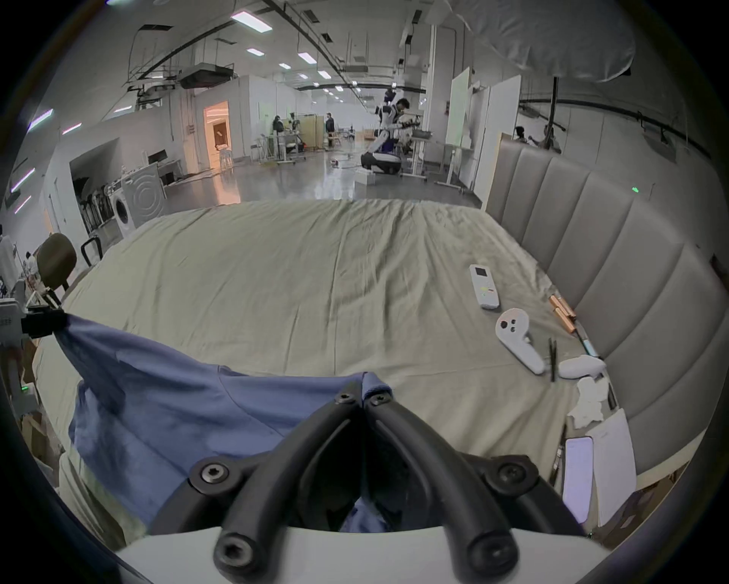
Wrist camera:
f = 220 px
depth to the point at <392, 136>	310 cm
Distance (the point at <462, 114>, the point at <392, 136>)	129 cm
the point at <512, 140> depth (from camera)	58 cm
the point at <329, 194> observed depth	252 cm
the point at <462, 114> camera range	244 cm
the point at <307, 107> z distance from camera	495 cm
